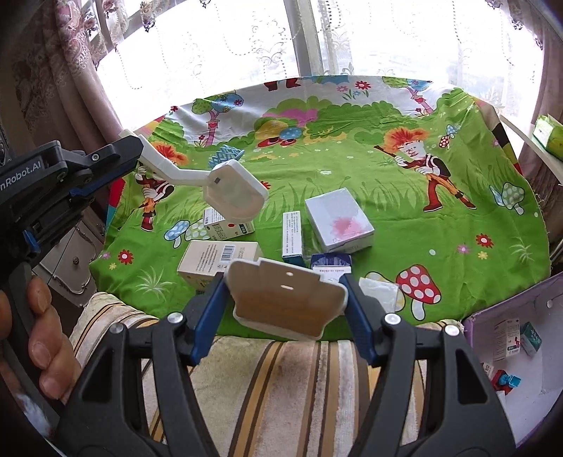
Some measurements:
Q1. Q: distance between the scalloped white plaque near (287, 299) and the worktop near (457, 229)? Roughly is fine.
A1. 30cm

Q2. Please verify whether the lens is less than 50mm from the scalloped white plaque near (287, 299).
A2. no

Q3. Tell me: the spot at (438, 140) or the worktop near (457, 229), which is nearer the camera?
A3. the worktop near (457, 229)

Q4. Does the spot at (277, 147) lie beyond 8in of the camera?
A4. yes

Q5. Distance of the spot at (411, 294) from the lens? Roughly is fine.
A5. 21cm

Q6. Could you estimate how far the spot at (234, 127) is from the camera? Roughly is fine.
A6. 56cm

